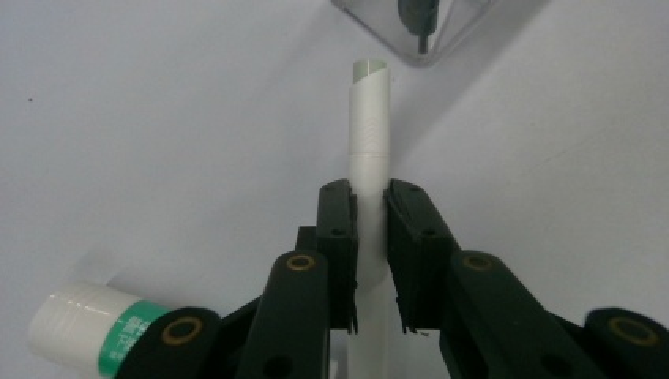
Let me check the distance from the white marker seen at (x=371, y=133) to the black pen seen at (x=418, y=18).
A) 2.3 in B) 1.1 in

A)

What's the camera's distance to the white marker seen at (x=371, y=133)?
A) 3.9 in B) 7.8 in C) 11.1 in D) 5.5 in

A)

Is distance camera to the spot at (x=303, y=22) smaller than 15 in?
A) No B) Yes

B)

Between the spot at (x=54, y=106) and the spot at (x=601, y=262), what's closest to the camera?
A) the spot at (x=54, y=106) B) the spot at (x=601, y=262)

B)

